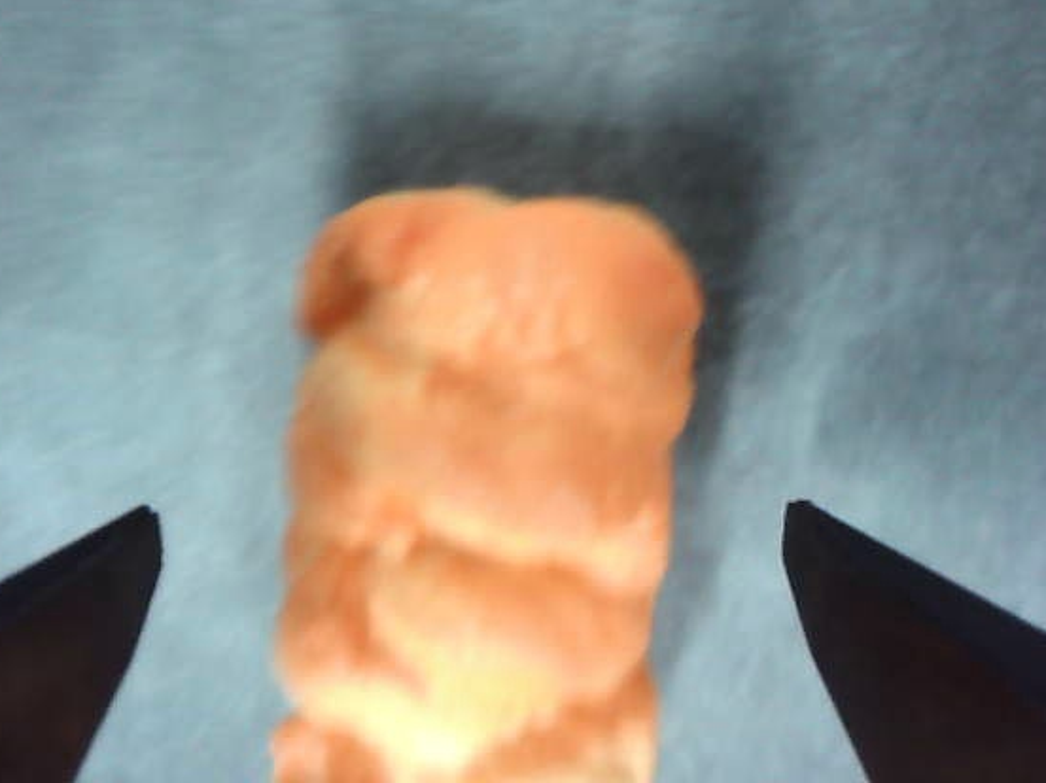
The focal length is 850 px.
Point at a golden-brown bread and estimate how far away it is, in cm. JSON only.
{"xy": [483, 500], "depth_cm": 10.4}
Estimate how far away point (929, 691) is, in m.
0.089
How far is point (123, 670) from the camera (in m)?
0.113
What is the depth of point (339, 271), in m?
0.119
